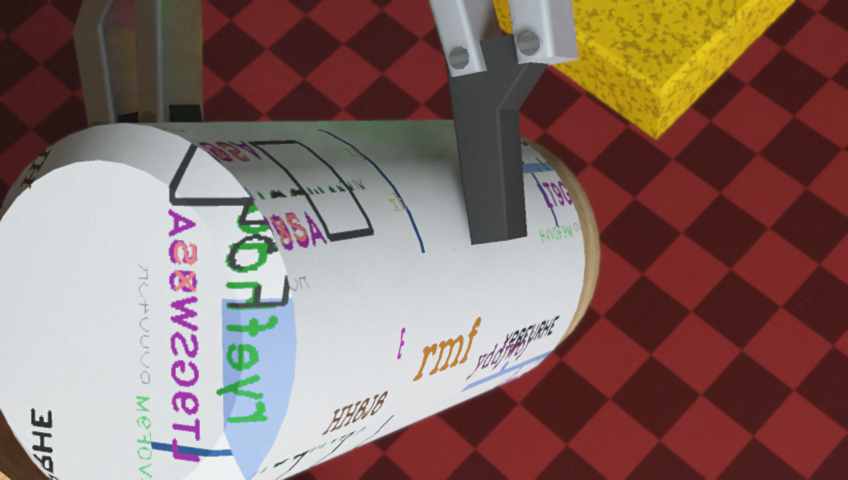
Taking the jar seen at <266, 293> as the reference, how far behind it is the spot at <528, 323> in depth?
That's about 8.9cm.
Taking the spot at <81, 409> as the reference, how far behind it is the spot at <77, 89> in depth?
That's about 119.8cm.
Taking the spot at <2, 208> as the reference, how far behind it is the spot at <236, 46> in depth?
That's about 119.6cm.
